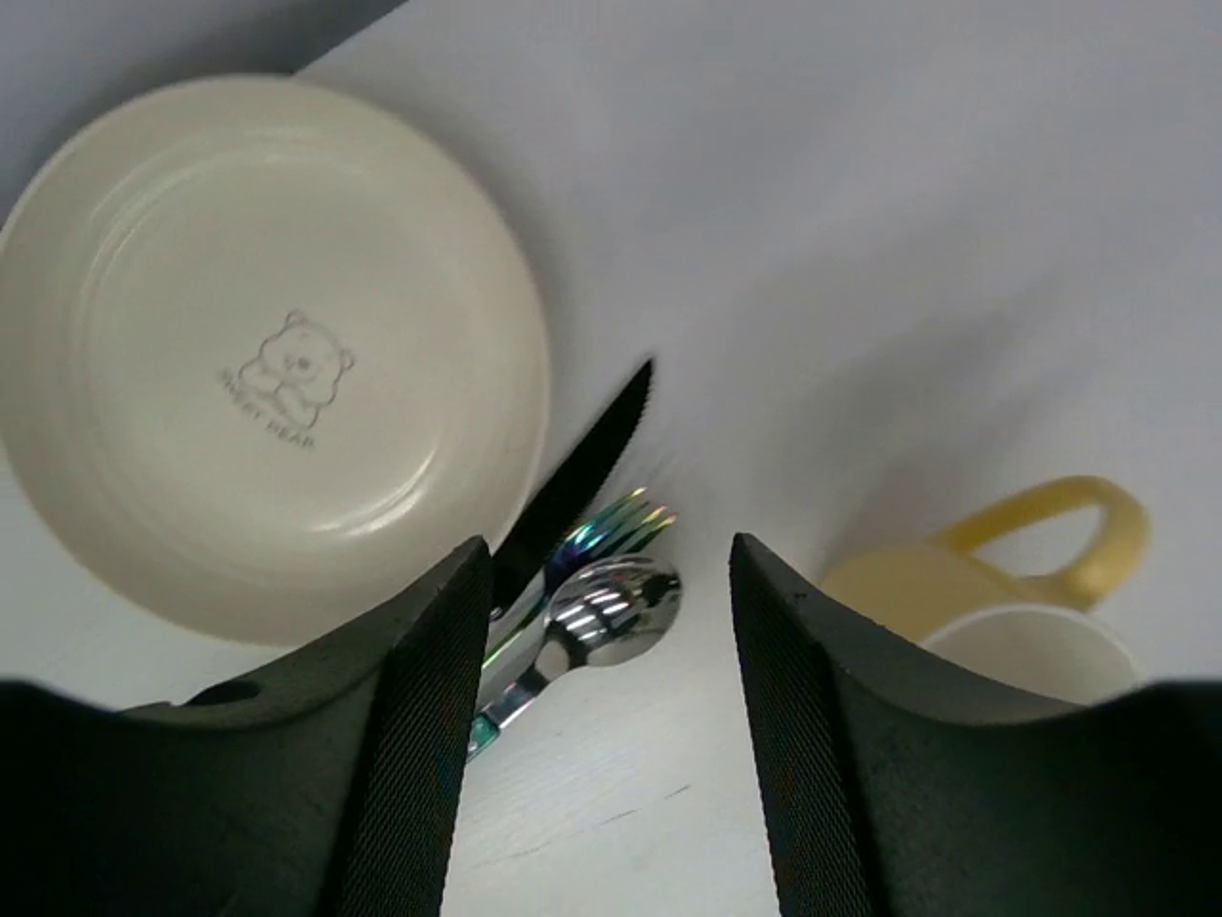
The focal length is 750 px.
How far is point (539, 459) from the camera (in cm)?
28.2
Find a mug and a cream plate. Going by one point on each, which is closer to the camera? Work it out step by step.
Mug: at (993, 595), depth ≈ 19.9 cm
Cream plate: at (268, 354), depth ≈ 27.8 cm
Depths: 19.9 < 27.8
Closer to the camera: mug
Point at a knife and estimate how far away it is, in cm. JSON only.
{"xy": [583, 467], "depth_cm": 28.3}
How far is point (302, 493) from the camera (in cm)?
28.7
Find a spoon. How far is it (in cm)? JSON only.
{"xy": [611, 612], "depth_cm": 27.1}
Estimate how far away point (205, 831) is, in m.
0.05
